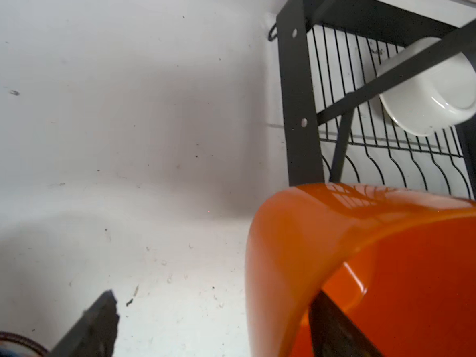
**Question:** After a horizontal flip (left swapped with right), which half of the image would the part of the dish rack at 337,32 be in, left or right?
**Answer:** left

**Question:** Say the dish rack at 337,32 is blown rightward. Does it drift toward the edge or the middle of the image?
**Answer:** the edge

